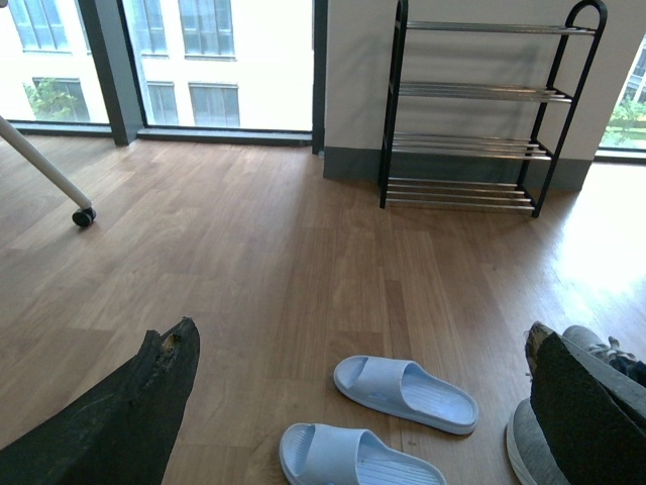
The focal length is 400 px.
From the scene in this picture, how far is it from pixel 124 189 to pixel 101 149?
535 millimetres

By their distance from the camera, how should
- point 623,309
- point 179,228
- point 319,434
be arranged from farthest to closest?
point 179,228, point 623,309, point 319,434

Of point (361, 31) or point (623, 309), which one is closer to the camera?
point (623, 309)

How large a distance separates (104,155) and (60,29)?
745mm

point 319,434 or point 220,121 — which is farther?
point 220,121

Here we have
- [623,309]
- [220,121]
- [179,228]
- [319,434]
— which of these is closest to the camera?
[319,434]

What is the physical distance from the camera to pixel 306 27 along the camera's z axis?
1.719 metres

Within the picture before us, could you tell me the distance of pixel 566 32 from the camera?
1.000 meters

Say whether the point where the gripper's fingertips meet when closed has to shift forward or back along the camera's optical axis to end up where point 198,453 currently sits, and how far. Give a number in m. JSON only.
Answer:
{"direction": "forward", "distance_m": 0.489}

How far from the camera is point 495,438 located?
625mm

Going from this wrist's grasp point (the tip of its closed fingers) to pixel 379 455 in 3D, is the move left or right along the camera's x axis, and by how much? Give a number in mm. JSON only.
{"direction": "right", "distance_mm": 68}

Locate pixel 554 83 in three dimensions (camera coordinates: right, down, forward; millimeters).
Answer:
(705, -502, 1213)

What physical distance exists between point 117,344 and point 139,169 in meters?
0.967

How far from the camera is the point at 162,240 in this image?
3.565ft

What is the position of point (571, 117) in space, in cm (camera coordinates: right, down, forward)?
(70.4, -36.9, 112.8)

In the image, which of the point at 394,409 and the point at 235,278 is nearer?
the point at 394,409

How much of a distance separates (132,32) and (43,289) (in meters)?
1.385

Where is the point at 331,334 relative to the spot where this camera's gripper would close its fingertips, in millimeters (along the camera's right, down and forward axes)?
(9, 148, 692)

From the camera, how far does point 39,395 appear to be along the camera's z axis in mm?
658

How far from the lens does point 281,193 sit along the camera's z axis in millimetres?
1360

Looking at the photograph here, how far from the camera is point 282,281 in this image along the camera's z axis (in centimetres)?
93.6

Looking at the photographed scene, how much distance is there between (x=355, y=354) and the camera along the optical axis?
756mm

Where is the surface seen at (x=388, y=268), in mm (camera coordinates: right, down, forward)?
(160, 48, 989)

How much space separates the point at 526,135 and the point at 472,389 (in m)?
0.978

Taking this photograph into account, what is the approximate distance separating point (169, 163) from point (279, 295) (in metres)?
0.976

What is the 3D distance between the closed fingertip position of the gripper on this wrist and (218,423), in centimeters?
61.1

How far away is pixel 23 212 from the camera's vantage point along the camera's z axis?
4.013 feet
